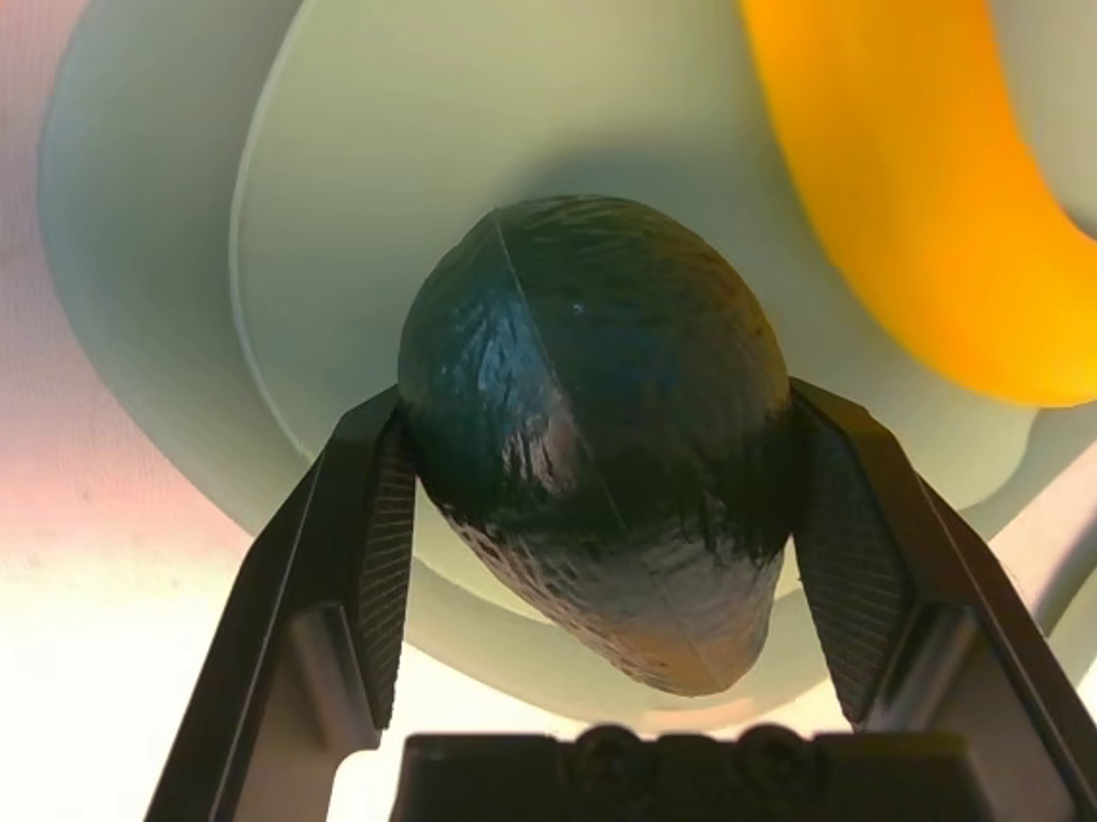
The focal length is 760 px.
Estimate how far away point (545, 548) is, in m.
0.10
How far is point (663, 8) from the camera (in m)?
0.14
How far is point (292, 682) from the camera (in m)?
0.08
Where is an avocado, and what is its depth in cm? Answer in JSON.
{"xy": [593, 379], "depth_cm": 9.9}
